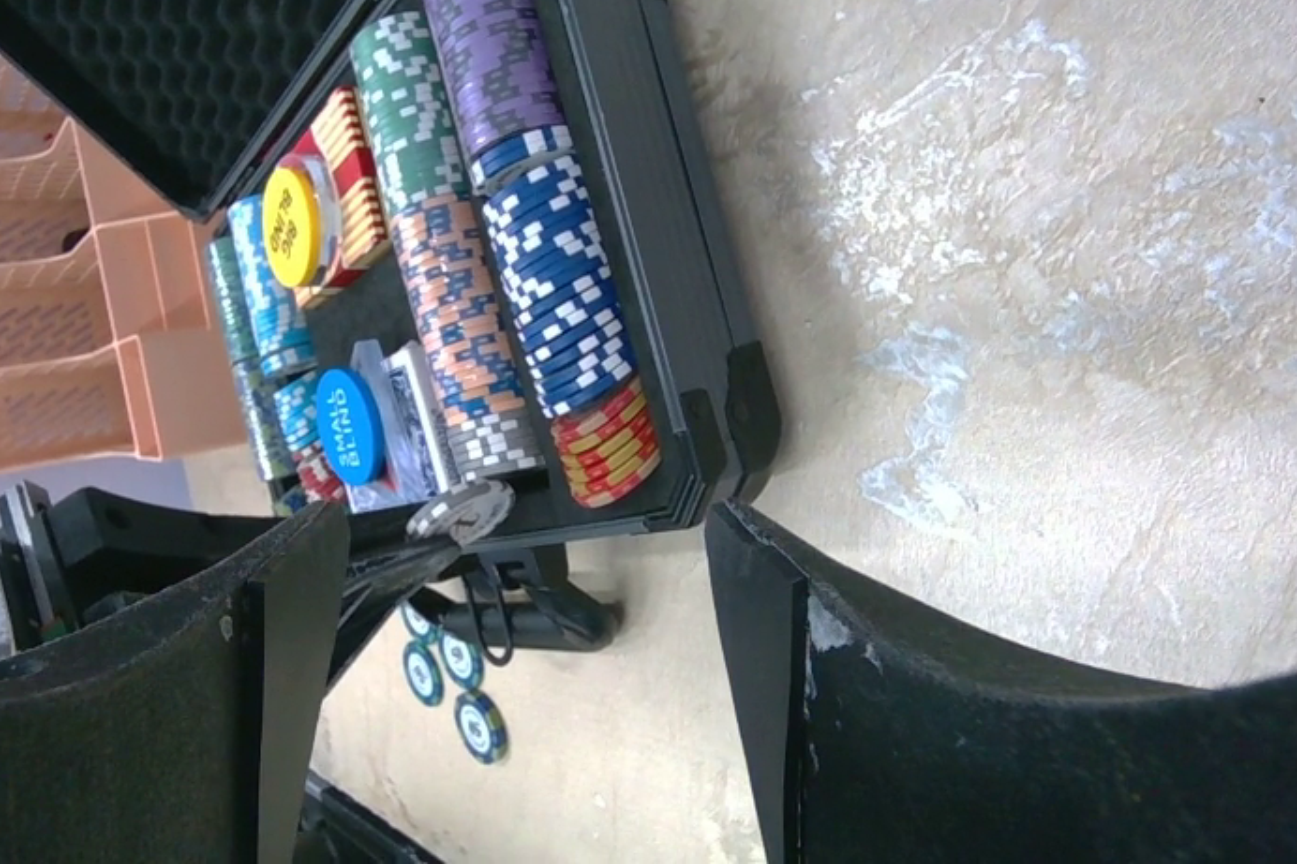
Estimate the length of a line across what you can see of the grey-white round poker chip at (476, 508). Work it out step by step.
True size ≈ 3.6 cm
Edge pixels: (419, 537), (511, 491)
Size in the image = √((511 − 419)² + (537 − 491)²) = 103 px
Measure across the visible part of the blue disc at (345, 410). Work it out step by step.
True size ≈ 4.8 cm
Edge pixels: (335, 368), (364, 482)
Size in the image = √((364 − 335)² + (482 − 368)²) = 118 px
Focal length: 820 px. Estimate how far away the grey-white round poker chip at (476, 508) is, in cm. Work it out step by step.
Depth = focal length × true size / size in the image = 820 × 3.6 / 103 = 28.7 cm
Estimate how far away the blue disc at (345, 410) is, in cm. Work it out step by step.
Depth = focal length × true size / size in the image = 820 × 4.8 / 118 = 33.4 cm
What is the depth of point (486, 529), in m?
0.29
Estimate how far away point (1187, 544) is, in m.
0.18
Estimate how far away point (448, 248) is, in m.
0.28
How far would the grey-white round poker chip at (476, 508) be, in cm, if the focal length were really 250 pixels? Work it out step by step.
Depth = focal length × true size / size in the image = 250 × 3.6 / 103 = 8.7 cm
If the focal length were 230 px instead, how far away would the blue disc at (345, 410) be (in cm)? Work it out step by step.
Depth = focal length × true size / size in the image = 230 × 4.8 / 118 = 9.4 cm
